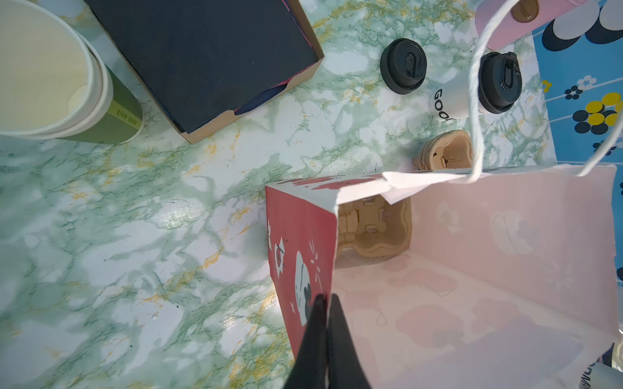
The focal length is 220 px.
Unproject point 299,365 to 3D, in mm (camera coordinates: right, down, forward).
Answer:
(-6, 47, 60)

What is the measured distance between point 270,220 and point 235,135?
0.133m

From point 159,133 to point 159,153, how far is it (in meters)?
0.025

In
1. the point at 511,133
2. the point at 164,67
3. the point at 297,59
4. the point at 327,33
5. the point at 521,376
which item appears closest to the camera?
the point at 521,376

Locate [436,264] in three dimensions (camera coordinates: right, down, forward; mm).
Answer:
(149, 100, 285)

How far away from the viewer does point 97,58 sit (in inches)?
6.87

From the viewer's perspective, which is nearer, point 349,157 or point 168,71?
point 168,71

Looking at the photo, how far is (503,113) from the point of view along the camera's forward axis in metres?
0.519

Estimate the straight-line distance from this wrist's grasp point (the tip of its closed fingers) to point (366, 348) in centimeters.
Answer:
11.4

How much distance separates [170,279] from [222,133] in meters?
0.194

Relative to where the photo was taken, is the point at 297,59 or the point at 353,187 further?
the point at 297,59

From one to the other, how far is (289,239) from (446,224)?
216 mm

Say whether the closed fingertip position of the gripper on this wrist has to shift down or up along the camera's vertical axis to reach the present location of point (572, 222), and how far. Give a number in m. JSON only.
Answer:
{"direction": "up", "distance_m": 0.020}

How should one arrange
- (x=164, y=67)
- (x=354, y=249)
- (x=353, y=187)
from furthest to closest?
(x=354, y=249) → (x=164, y=67) → (x=353, y=187)

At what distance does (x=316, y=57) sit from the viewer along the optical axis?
0.308 meters

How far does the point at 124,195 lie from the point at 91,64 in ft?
0.534

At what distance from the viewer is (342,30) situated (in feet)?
1.228

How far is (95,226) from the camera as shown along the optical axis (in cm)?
25.9

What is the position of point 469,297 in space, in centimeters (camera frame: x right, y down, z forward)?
(14.8, 10.8, 22.0)

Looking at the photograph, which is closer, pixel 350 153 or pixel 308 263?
pixel 308 263

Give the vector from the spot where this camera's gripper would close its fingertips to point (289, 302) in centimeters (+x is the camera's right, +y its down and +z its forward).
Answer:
(-2.3, 3.2, 6.4)

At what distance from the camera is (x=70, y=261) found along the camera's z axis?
0.824ft

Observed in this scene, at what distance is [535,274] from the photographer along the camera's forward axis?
0.648 ft

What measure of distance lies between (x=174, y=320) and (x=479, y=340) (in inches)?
13.41

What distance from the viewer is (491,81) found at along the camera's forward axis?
0.326 meters

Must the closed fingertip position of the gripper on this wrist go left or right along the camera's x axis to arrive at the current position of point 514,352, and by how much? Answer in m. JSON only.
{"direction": "right", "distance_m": 0.139}

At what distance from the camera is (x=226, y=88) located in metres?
0.263
